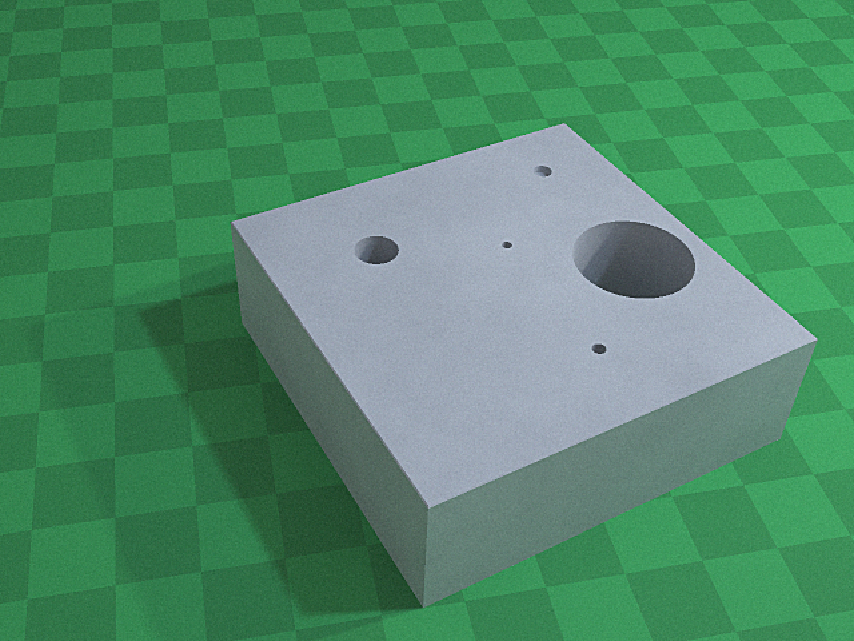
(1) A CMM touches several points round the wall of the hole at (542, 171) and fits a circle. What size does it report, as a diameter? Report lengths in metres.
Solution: 0.009 m
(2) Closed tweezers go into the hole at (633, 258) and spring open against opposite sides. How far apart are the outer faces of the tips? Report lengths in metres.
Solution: 0.051 m
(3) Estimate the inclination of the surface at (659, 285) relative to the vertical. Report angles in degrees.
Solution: 0 degrees
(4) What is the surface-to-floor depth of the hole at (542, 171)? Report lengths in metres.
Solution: 0.003 m
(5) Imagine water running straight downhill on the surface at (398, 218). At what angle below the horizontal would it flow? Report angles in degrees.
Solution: 0 degrees
